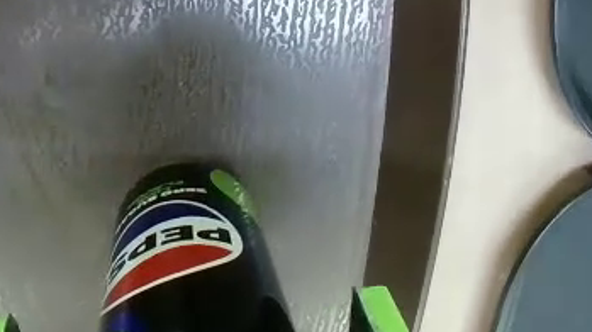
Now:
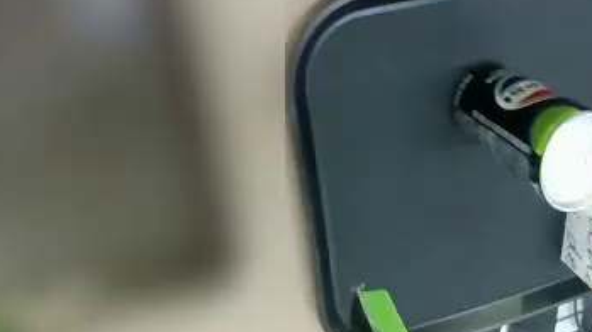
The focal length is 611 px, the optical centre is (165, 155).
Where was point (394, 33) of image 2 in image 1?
out of view
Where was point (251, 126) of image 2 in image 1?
[435, 317]
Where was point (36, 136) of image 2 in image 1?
hidden
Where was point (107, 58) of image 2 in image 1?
[287, 192]
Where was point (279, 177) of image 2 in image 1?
out of view
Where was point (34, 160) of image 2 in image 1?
hidden
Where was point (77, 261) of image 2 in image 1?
out of view
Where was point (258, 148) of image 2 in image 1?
out of view
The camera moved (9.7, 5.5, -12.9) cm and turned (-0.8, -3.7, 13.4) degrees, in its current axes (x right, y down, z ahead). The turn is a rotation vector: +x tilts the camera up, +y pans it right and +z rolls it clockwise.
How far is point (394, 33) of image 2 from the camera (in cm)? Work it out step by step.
In image 1: out of view, so can't triangulate
Depth by eye: about 35.0 cm
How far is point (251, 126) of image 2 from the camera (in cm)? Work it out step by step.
In image 1: (435, 317)
Lens distortion: too large to triangulate
Depth by eye: about 37.1 cm
